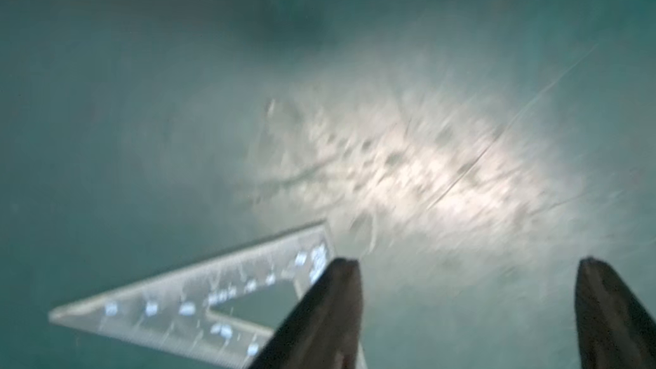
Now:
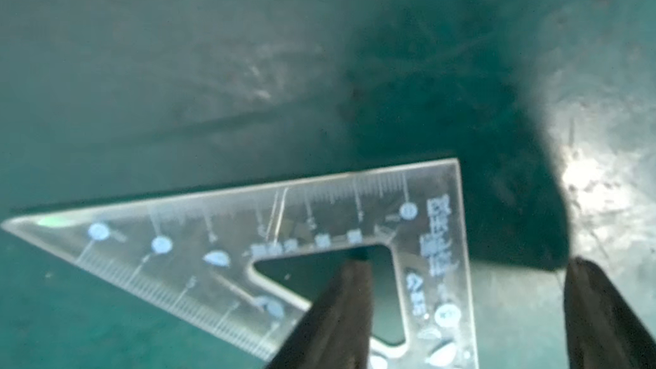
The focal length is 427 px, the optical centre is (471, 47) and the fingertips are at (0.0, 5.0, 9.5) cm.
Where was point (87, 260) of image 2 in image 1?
[104, 328]
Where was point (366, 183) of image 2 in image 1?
[273, 247]
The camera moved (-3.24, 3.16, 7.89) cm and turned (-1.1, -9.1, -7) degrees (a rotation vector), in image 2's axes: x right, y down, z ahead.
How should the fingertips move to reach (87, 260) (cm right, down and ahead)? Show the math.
Match in image 1: (104, 328)
Lens distortion: small
Corrected for the turn = (104, 328) rotated by (1.1, 9.1, 7) degrees = (186, 248)
Parallax in x = 186 − 87 = 99 px
Pixels from centre = 186 − 471 = -285 px
Depth = (focal length × move right − pixels from centre × move ahead) ÷ parallax = (427 × (-3.24) − (-285) × 7.89) ÷ 99 = (-1383.48 − (-2248.65)) ÷ 99 = 865.17 ÷ 99 = 8.7 cm
Right of the camera ≈ -7.8 cm
Down from the camera ≈ 4.1 cm
From the fingertips = (right, down, depth) − fingertips = (-7.8, 4.1, 8.7) − (0.0, 5.0, 9.5) = (-7.8, -0.9, -0.8) cm
Between the fingers? no
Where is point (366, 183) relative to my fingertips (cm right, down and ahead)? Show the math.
Match in image 1: (273, 247)
Lens distortion: small, but non-square pixels can throw off triangulation
Depth ≈ 8.9 cm
Right of the camera = (x − centre x) × depth ÷ focal length = (366 − 471) × 8.9 ÷ 427 = -2.2 cm
Down from the camera = (y − centre y) × depth ÷ focal length = (183 − 47) × 8.9 ÷ 427 = 2.8 cm
From the fingertips = (right, down, depth) − fingertips = (-2.2, 2.8, 8.9) − (0.0, 5.0, 9.5) = (-2.2, -2.2, -0.6) cm
Between the fingers? no
